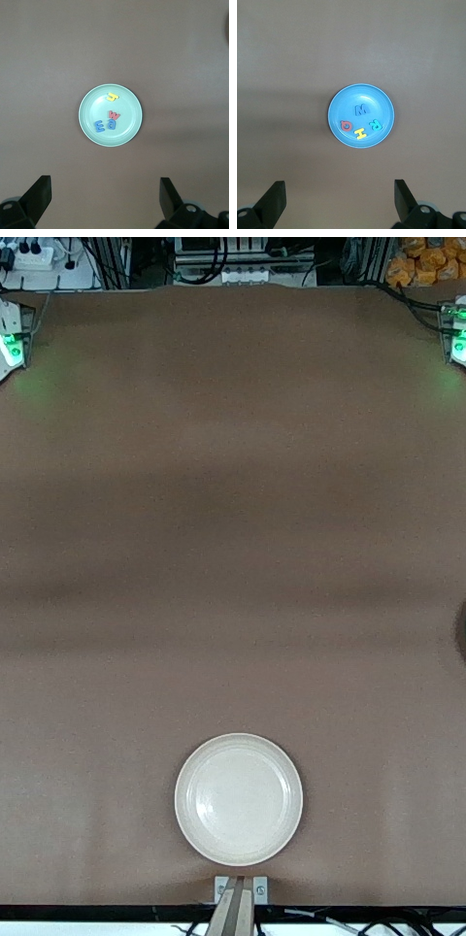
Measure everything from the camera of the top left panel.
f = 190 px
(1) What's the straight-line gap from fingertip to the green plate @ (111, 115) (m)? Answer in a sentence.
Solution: Measured from the fingertips, the green plate @ (111, 115) is 0.442 m away.
